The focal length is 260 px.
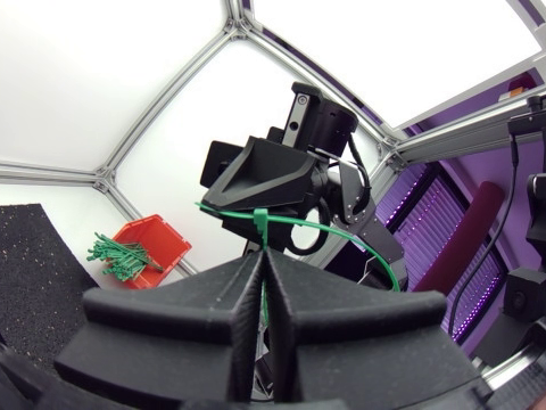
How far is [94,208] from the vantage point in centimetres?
64.6

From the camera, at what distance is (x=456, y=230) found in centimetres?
218.7

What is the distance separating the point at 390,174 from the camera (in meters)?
0.782

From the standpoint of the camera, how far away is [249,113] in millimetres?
797

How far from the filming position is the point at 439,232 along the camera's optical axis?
249.4 cm

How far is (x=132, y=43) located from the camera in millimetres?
490

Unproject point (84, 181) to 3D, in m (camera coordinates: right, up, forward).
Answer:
(-0.608, 0.064, 0.674)

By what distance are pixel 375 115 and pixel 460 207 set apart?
255.2cm

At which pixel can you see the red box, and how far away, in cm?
(155, 242), 68.8 cm

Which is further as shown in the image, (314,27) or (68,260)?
(314,27)

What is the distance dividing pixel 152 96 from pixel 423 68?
802 millimetres

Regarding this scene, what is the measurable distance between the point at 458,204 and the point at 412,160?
7.877ft

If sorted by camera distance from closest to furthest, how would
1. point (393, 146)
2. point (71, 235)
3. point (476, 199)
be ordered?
point (71, 235)
point (393, 146)
point (476, 199)

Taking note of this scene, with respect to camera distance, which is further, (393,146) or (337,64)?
(393,146)

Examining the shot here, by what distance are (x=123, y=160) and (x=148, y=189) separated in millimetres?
150

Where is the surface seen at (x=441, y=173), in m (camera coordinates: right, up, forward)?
(1.846, 0.305, 2.371)

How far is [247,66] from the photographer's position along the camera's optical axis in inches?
30.95

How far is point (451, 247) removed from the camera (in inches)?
81.73
